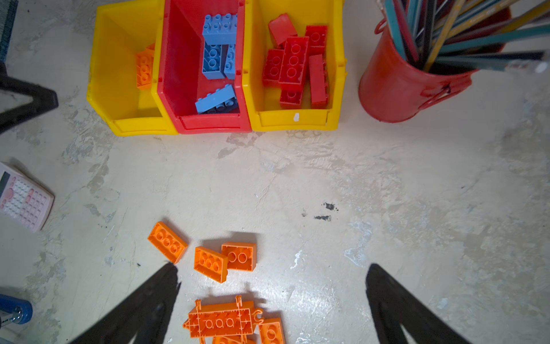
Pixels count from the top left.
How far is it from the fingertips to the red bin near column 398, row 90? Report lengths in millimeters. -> 219mm
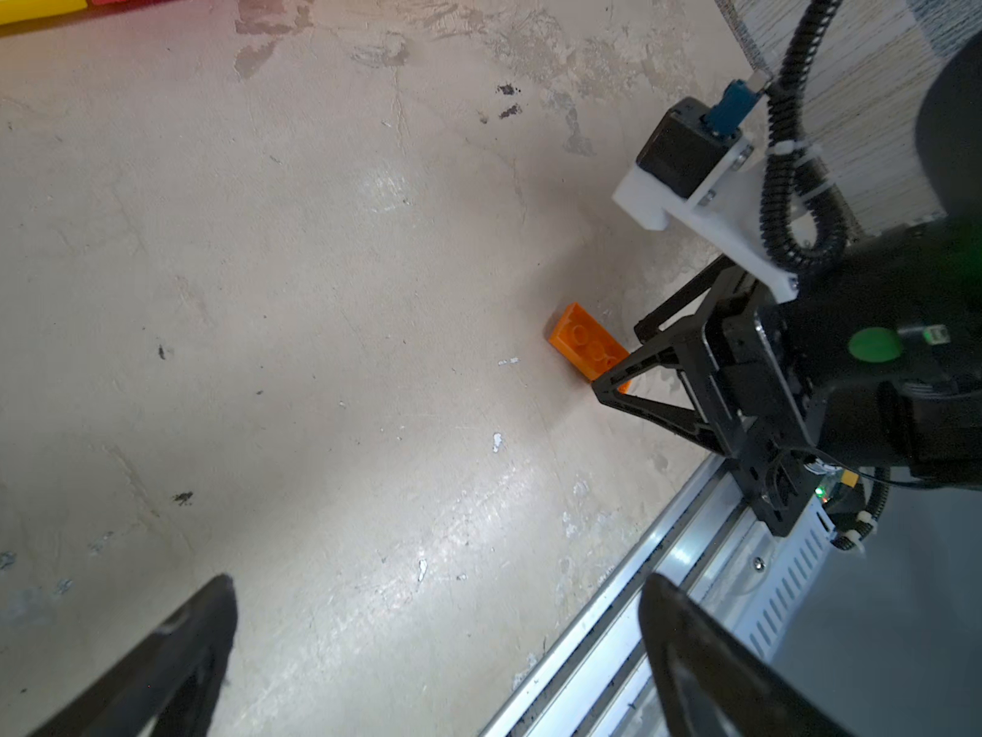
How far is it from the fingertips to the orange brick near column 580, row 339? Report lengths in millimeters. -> 223mm
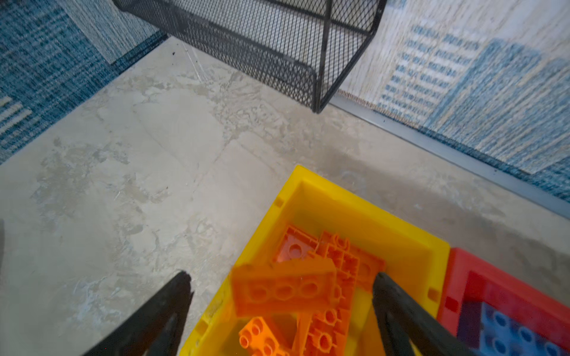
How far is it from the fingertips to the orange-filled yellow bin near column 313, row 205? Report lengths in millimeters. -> 100mm
